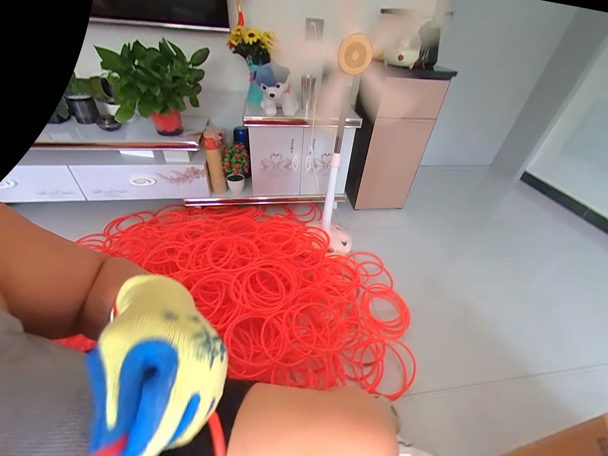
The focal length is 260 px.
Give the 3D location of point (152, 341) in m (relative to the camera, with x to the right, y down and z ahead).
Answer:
(-0.103, 0.078, 0.176)

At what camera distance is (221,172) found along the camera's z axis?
4.379 ft

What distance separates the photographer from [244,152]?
126.2 cm

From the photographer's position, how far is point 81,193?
1261 millimetres

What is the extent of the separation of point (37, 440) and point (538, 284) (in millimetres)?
2147

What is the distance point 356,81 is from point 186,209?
105.9 centimetres

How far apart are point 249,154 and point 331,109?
44.0cm

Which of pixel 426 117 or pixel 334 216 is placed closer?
pixel 426 117

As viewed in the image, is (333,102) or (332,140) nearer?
(333,102)

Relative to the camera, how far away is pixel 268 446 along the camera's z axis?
0.30 metres

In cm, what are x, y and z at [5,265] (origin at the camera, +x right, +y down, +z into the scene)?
(-23.6, 3.0, 20.4)

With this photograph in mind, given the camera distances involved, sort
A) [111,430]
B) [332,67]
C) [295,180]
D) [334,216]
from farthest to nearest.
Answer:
[334,216], [295,180], [332,67], [111,430]

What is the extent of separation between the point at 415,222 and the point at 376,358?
83.9 cm

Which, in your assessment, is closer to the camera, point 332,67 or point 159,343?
point 159,343

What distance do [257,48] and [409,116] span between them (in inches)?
28.20

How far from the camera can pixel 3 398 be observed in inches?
6.56

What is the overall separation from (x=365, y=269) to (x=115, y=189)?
125.3 cm

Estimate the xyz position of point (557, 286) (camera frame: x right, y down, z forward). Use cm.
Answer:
(148.8, 34.0, 151.4)

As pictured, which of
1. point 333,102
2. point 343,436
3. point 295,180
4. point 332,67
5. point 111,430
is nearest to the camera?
point 111,430

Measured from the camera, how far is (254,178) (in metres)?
1.34

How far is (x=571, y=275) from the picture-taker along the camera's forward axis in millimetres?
1509

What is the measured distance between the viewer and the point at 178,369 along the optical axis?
170 mm

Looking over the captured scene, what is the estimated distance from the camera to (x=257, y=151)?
1229mm
